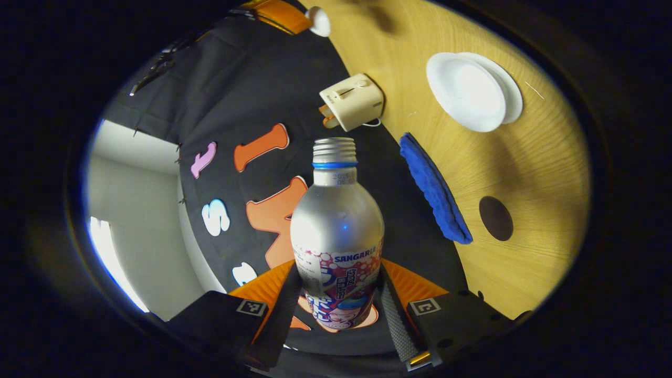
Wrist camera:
1. Point x=302, y=208 and point x=461, y=161: which one is nearer to the camera?
A: point x=302, y=208
B: point x=461, y=161
A: point x=302, y=208
2. Which is the closer of the two, point x=314, y=230 or point x=462, y=273?
A: point x=462, y=273
B: point x=314, y=230
B: point x=314, y=230
3. Say the depth of point x=352, y=266.
A: 194 millimeters
B: 89 millimeters
B: 89 millimeters
4. Depth estimate for point x=465, y=263, please.
A: 90 millimeters
B: 180 millimeters
C: 361 millimeters
C: 361 millimeters
5. Camera distance of point x=476, y=195?
A: 140 millimeters
B: 59 millimeters
C: 215 millimeters
D: 91 millimeters
C: 215 millimeters
6. Point x=461, y=161 and point x=462, y=273: distance?
A: 453 millimeters
B: 1288 millimeters
C: 909 millimeters
D: 642 millimeters
A: 453 millimeters
